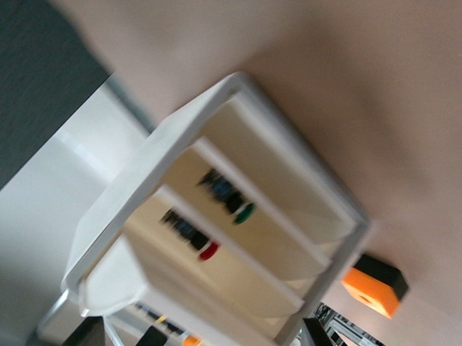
the green cap located at (242, 213) L/R: Right
fingertips to the red cap located at (208, 251) along approach axis: 26.4cm
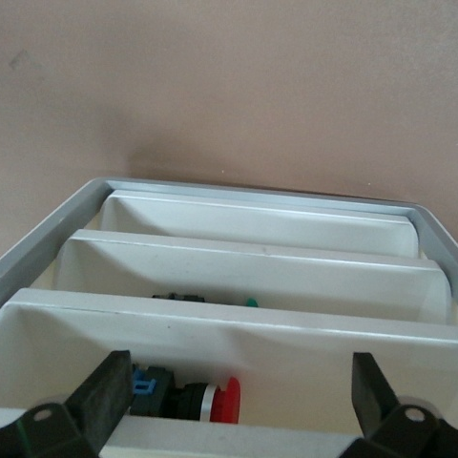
the red-capped switch located at (197, 399) L/R: Left
fingertips to the stepped white drawers located at (244, 334) along approach axis: 2.4cm
